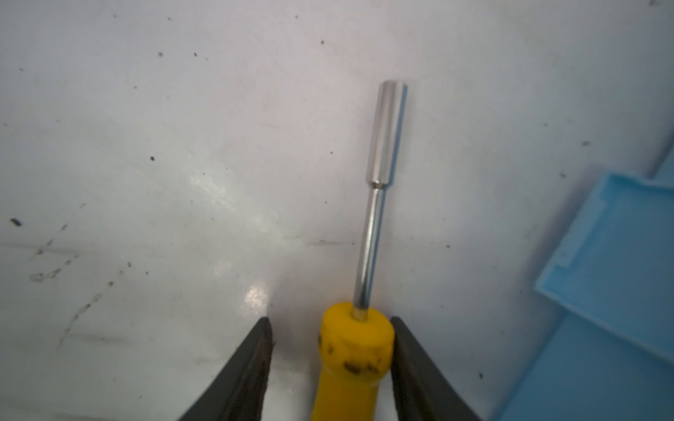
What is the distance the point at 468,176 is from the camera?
9.1cm

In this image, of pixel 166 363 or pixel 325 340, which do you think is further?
pixel 166 363

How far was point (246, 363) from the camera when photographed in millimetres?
70

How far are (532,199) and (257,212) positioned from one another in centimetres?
10.7

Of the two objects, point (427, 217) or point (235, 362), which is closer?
point (235, 362)

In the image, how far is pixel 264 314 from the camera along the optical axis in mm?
97

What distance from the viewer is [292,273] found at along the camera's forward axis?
0.095 meters

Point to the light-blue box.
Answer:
(613, 291)

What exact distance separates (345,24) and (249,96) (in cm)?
4.3

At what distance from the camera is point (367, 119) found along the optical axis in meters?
0.089

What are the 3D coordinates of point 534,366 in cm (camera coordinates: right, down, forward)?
(8.1, 6.2, 9.3)

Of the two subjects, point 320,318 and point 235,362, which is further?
point 320,318

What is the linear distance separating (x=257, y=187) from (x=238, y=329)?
0.056 m

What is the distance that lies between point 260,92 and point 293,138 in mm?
20

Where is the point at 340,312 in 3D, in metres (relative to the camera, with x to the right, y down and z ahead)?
(0.005, 0.038, 0.085)

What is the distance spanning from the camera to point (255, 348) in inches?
2.97

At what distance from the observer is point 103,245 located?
0.309 ft

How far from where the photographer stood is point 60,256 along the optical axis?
95 mm
